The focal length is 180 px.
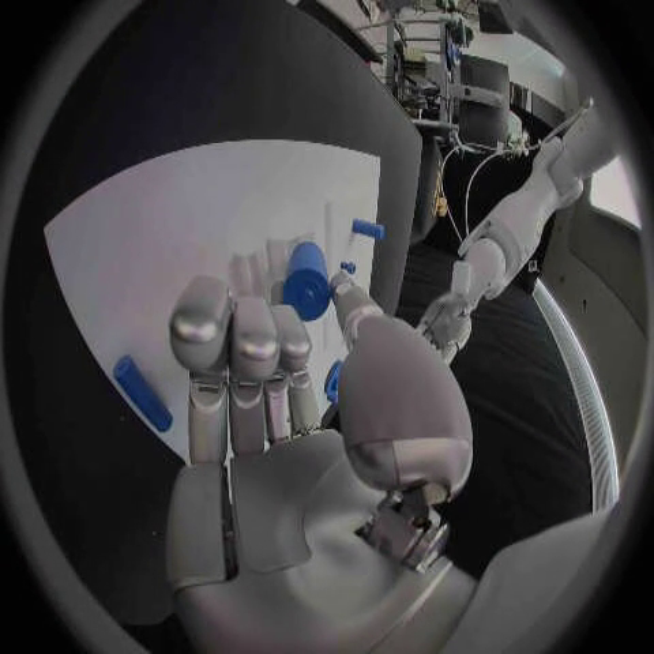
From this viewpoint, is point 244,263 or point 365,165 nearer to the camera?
point 244,263

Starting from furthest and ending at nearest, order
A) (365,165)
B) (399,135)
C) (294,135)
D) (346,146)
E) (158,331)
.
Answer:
(399,135) → (365,165) → (346,146) → (294,135) → (158,331)

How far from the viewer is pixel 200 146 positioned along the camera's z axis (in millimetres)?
77

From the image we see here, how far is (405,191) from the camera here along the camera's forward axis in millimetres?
427

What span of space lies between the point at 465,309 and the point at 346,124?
0.312 metres

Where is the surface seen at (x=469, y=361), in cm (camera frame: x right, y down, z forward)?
(99.8, 19.0, 99.8)

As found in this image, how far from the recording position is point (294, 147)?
130mm

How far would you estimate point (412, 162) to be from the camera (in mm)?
418

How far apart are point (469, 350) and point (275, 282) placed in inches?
56.17

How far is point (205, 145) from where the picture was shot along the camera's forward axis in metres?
0.079

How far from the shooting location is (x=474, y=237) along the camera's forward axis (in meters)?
0.272

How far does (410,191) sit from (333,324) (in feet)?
1.526

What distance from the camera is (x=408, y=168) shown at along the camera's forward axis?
39.6 centimetres

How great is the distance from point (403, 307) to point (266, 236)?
148.1cm

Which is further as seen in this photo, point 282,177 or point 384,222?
point 384,222

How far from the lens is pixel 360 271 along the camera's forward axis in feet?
1.024

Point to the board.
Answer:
[150, 245]

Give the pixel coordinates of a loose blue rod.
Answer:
(143,391)

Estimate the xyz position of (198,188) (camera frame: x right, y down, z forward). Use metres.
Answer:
(-0.077, -0.069, 0.087)
